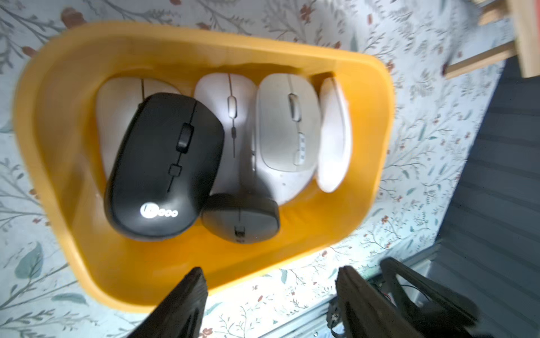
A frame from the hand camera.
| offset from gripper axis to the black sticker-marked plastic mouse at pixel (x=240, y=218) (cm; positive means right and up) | [-1.8, +0.8] |
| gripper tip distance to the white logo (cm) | 7.7 |
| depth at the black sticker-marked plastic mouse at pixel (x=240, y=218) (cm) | 11.9 |
